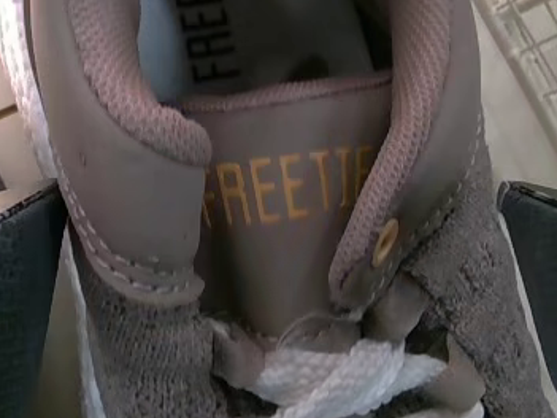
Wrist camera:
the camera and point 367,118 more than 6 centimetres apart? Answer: Yes.
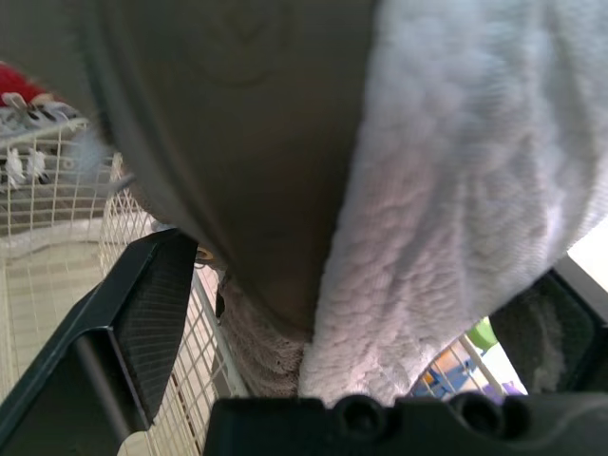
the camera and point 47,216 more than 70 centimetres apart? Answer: No.
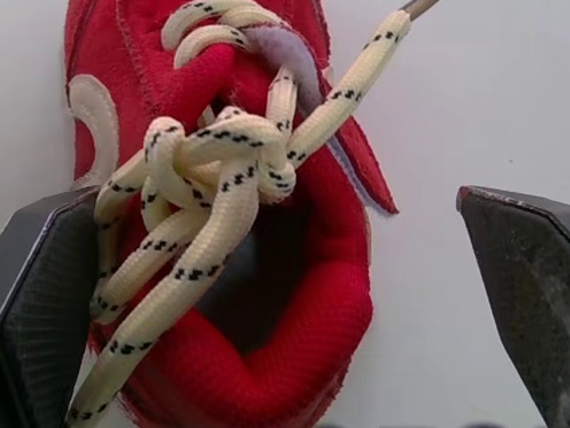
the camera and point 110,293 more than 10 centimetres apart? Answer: No.
